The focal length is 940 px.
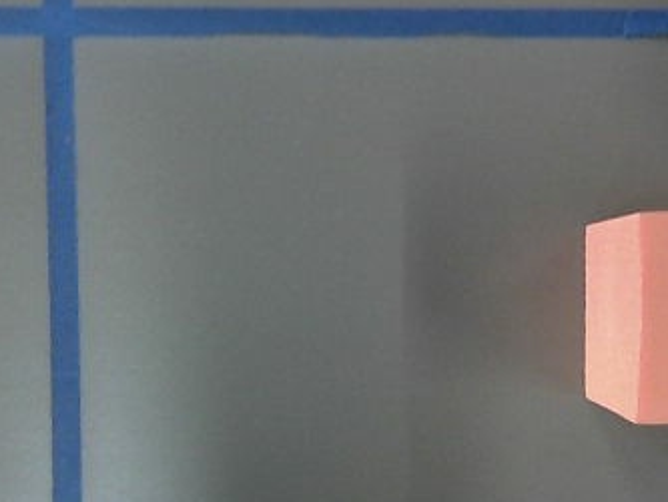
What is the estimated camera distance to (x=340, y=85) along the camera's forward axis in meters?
0.327

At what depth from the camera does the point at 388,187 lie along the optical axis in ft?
1.067

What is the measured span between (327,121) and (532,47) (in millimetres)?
75

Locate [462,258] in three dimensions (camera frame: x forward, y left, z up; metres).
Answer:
(0.324, -0.045, -0.002)

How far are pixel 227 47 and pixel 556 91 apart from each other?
11.4 cm

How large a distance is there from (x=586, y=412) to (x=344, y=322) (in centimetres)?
9.1

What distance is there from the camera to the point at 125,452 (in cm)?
32.7

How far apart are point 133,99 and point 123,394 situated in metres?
0.101

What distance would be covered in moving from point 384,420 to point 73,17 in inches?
6.80

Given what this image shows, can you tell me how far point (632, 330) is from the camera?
26.8 cm

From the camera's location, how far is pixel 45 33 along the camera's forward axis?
1.085 ft

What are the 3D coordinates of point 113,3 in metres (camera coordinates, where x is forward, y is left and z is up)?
(0.330, 0.074, 0.083)

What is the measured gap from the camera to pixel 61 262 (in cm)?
32.9

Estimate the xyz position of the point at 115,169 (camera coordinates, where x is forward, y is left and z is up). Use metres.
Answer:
(0.329, 0.074, 0.027)

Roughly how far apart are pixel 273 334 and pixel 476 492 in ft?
0.295

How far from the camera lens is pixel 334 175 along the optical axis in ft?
1.070

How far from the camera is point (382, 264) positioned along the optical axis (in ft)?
1.065

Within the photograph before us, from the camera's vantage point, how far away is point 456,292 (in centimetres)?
32.4
